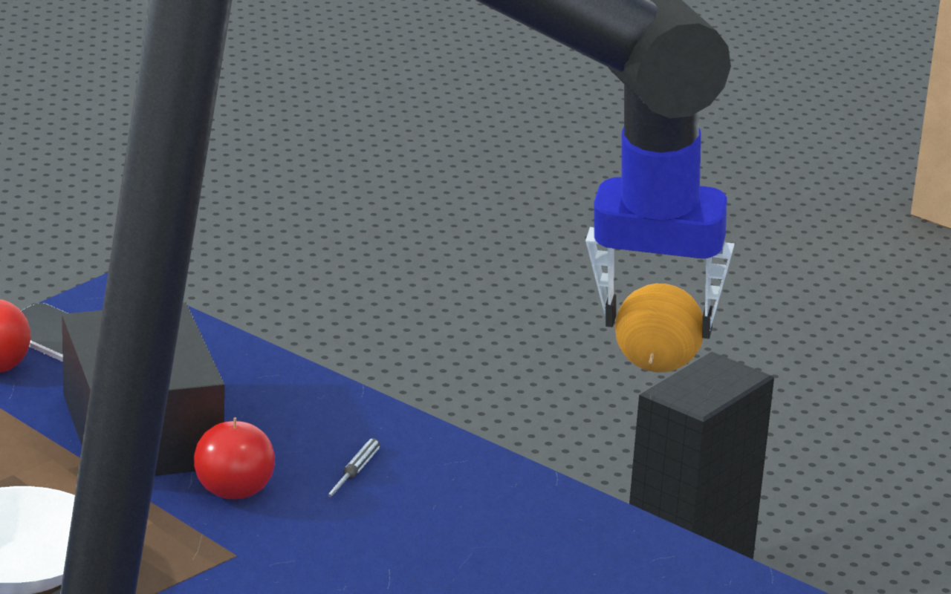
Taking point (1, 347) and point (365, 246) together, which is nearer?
point (1, 347)

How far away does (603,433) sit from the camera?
4179 mm

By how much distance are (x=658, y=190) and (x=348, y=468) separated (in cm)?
64.3

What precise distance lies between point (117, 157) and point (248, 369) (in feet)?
7.70

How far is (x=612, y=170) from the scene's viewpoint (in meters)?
5.06

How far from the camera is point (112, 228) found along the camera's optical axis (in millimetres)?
4731

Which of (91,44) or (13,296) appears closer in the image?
(13,296)

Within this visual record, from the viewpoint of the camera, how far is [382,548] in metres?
2.43

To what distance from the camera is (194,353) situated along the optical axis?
254.8cm

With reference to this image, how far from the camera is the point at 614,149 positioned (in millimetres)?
5148

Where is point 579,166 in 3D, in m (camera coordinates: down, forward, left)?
(-0.243, 5.069, -0.195)

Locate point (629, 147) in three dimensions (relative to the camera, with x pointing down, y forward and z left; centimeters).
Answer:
(-10.9, 198.1, -11.2)

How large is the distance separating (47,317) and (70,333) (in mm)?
213

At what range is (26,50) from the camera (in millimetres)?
5434

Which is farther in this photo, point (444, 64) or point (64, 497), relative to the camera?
point (444, 64)

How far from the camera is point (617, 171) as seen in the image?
5060 millimetres

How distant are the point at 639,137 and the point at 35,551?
741 mm

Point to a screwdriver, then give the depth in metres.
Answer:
[357,462], 2.541 metres
